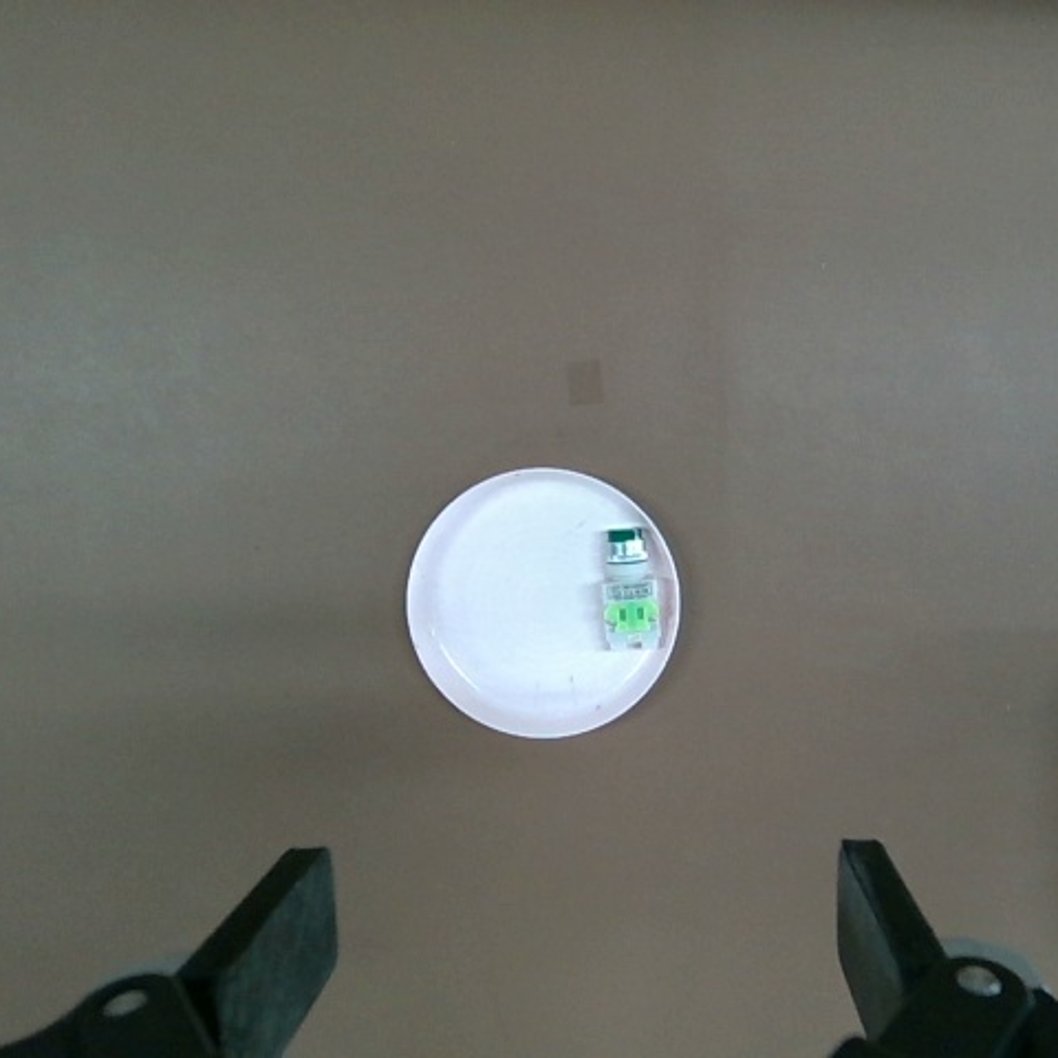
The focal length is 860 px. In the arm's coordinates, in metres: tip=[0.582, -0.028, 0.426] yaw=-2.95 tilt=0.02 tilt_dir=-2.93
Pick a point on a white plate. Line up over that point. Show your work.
White plate: pixel (510, 640)
Spot straight below the gripper: (618, 578)
Offset right in the picture ≈ -0.077 m
Offset up in the picture ≈ -0.044 m
Picture right, in the arm's axes = (cos(yaw), sin(yaw)) = (cos(-2.95), sin(-2.95)) = (-0.982, -0.190)
Picture up, in the arm's axes = (-sin(yaw), cos(yaw)) = (0.190, -0.982)
Move = offset right × picture right + offset up × picture up = -0.077 × (-0.982, -0.190) + (-0.044) × (0.190, -0.982) = (0.067, 0.058) m
New position = tip + move = (0.582, -0.028) + (0.067, 0.058) = (0.649, 0.030) m
Length of the move = √(0.067² + 0.058²) = 0.089 m
Lined up before the move (within 0.02 m)? 0.089 ≥ 0.02, so no
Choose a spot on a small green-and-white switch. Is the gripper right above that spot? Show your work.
Small green-and-white switch: pixel (629, 598)
Spot straight below the gripper: (618, 578)
Offset right in the picture ≈ 0.007 m
Offset up in the picture ≈ -0.013 m
Picture right, in the arm's axes = (cos(yaw), sin(yaw)) = (cos(-2.95), sin(-2.95)) = (-0.982, -0.190)
Picture up, in the arm's axes = (-sin(yaw), cos(yaw)) = (0.190, -0.982)
Move = offset right × picture right + offset up × picture up = 0.007 × (-0.982, -0.190) + (-0.013) × (0.190, -0.982) = (-0.009, 0.011) m
New position = tip + move = (0.582, -0.028) + (-0.009, 0.011) = (0.573, -0.017) m
Length of the move = √((-0.009)² + 0.011²) = 0.014 m
Lined up (within 0.02 m)? 0.014 < 0.02, so yes
